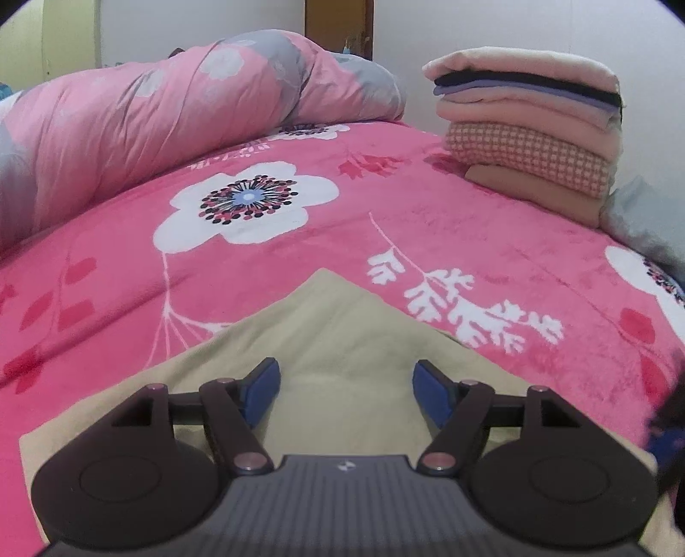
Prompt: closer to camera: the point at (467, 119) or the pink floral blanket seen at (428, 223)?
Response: the pink floral blanket seen at (428, 223)

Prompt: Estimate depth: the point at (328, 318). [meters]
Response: Roughly 0.174 m from the viewpoint.

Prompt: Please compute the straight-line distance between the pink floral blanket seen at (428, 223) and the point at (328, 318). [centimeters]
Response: About 21.4 cm.

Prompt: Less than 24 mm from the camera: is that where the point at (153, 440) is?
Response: No

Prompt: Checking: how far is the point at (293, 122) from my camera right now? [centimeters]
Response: Somewhere near 70.2 cm.

